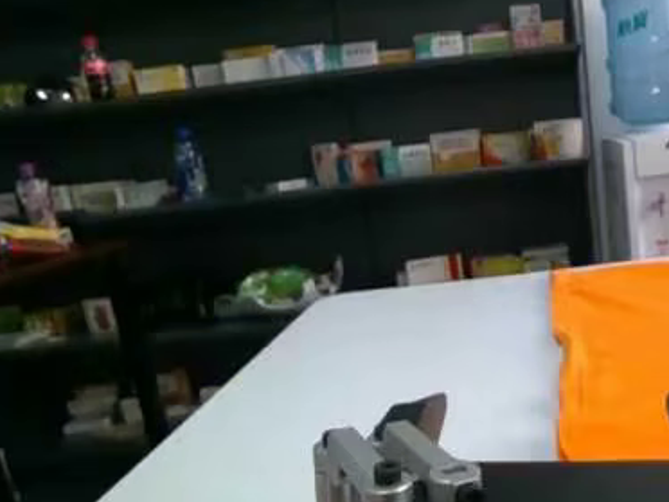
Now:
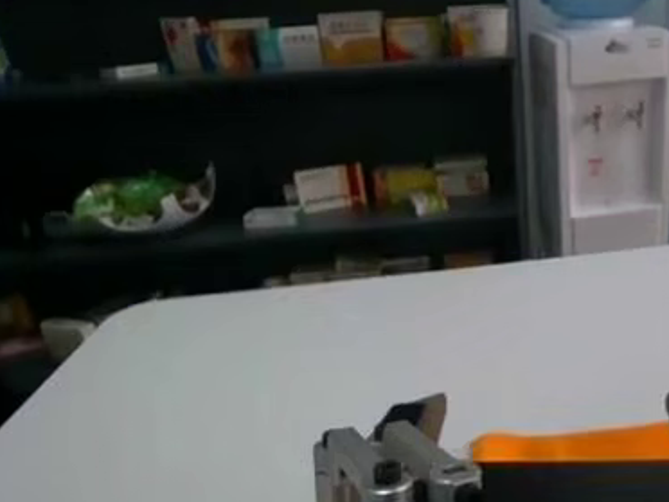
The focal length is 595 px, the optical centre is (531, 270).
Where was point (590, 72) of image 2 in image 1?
[653, 166]
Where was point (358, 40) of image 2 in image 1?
[461, 152]
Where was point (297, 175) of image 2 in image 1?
[408, 264]
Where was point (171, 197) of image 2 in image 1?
[310, 280]
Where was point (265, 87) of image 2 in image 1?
[386, 191]
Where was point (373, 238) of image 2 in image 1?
hidden
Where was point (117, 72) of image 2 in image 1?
[278, 186]
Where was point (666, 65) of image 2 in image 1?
out of view
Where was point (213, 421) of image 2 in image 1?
[391, 339]
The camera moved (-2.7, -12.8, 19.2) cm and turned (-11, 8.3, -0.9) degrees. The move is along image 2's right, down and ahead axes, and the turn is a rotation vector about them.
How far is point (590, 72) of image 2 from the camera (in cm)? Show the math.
Same point in image 1: (653, 166)
Lens distortion: small
With the camera's turn undone = (653, 166) rotated by (11, -8.3, 0.9) degrees = (572, 47)
Parallax in y = 47 - 72 = -25 px
Pixels from centre = 47 - 270 = -223 px
Depth = (focal length * move down - pixels from centre * move ahead) / parallax = (595 * (-12.8) - (-223) * 19.2) / (-25) = (-7616 - (-4281.6)) / (-25) = -3334.4 / (-25) = 133.4 cm
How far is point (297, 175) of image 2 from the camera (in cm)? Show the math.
Same point in image 1: (408, 264)
Lens distortion: small
With the camera's turn undone = (408, 264) rotated by (11, -8.3, 0.9) degrees = (312, 142)
Parallax in y = 142 - 175 = -33 px
Pixels from centre = 142 - 270 = -128 px
Depth = (focal length * move down - pixels from centre * move ahead) / parallax = (595 * (-12.8) - (-128) * 19.2) / (-33) = (-7616 - (-2457.6)) / (-33) = -5158.4 / (-33) = 156.3 cm
